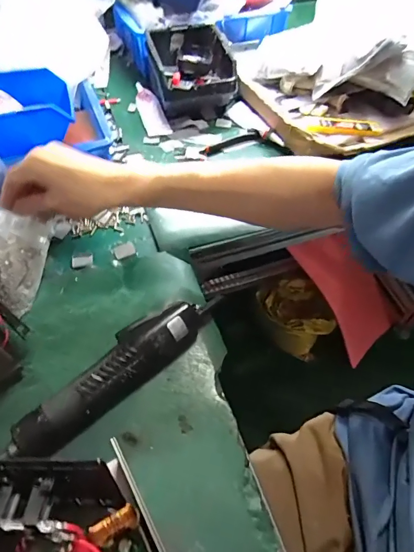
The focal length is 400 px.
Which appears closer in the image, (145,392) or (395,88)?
(145,392)

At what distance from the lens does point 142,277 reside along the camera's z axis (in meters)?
0.472

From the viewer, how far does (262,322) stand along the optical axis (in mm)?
1215

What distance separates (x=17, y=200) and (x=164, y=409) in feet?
0.857

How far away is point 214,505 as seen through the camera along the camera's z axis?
342 millimetres

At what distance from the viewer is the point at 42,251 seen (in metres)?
0.457

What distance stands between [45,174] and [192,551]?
35.3 centimetres

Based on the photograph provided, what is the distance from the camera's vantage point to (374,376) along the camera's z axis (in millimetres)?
1131

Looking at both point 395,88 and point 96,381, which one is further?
point 395,88

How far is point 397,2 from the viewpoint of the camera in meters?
0.821

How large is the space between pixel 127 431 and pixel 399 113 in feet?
1.955

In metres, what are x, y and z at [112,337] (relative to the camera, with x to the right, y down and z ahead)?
(-0.102, 0.066, 0.431)

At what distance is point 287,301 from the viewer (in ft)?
3.919

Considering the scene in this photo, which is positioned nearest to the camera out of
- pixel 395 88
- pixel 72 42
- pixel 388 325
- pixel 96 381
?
pixel 96 381

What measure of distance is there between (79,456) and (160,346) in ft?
0.392

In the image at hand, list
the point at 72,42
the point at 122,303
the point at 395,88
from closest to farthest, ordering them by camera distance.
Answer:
the point at 122,303, the point at 395,88, the point at 72,42

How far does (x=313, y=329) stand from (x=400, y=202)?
2.791 feet

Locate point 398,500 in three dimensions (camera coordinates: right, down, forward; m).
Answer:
(0.185, 0.216, 0.388)

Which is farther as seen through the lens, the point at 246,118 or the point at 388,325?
the point at 388,325

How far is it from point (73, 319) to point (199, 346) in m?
0.142

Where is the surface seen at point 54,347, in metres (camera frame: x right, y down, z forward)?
(-0.160, 0.075, 0.423)

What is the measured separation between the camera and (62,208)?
409 millimetres

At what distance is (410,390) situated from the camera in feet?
1.651
